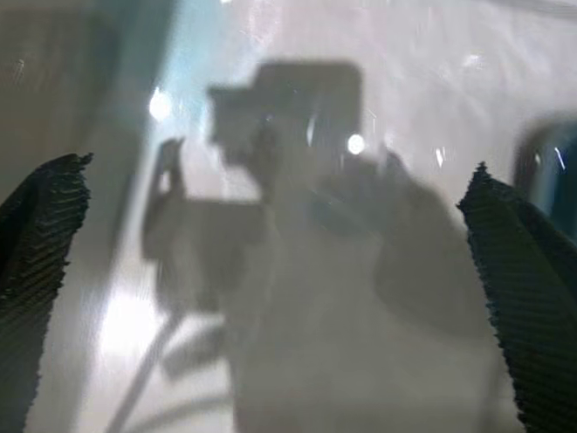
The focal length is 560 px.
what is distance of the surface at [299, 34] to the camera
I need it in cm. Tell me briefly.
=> From the viewpoint of this photo, the surface at [299, 34] is 23.9 cm away.
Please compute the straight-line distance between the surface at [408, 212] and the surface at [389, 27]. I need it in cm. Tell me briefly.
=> The real-world distance between the surface at [408, 212] and the surface at [389, 27] is approximately 8.0 cm.
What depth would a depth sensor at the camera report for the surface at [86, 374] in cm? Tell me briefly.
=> From the lens, the surface at [86, 374] is about 24.3 cm away.
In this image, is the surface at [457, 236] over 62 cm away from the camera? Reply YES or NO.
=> NO
